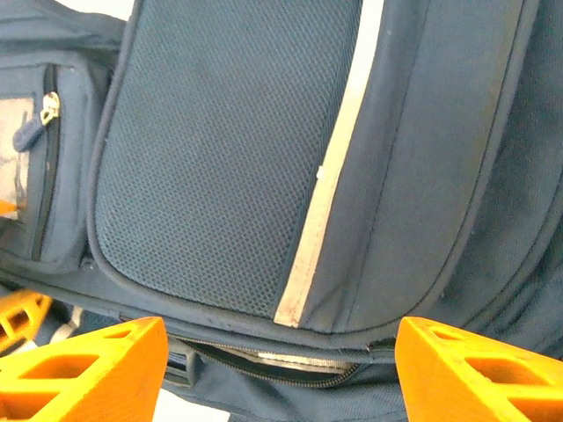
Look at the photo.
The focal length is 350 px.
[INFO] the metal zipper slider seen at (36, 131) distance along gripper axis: 0.131 m.
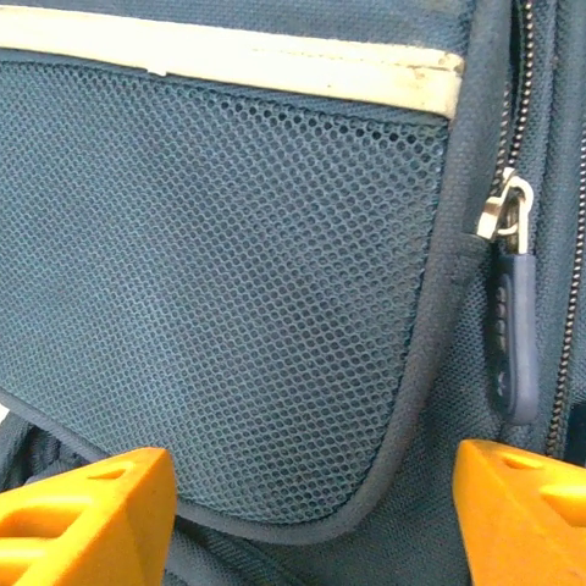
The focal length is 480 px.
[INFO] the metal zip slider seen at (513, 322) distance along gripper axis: 0.011 m.
